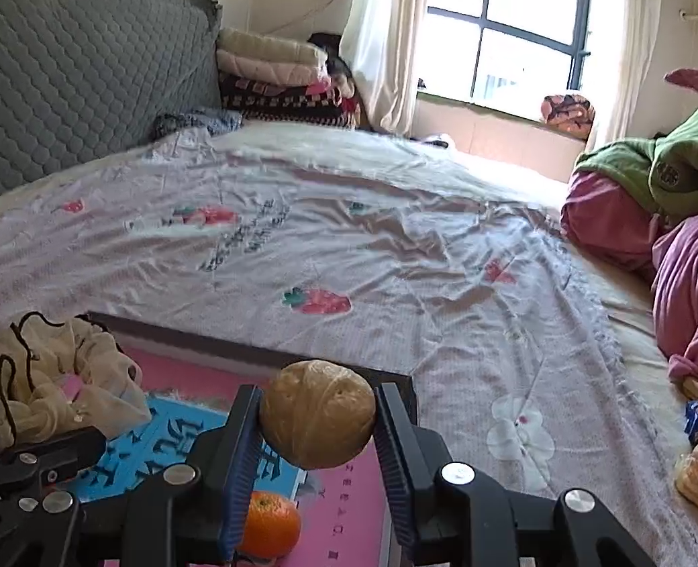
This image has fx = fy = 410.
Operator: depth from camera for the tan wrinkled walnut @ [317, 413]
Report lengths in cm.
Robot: 10.1 centimeters
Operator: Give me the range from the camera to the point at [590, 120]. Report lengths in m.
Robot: 2.429 meters
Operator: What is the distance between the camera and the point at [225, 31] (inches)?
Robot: 64.0 inches
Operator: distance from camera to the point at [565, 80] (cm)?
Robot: 289.1 centimeters
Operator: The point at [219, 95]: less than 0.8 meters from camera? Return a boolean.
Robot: False
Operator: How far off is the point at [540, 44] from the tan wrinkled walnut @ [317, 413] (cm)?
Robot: 377.3 centimeters
